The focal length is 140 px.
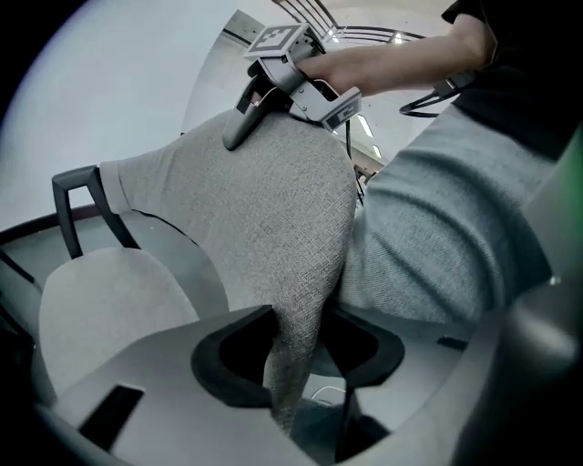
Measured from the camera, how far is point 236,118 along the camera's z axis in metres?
0.139

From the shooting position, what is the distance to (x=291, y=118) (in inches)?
5.29

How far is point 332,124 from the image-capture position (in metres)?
0.141

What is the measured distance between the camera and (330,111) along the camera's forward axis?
0.116 meters
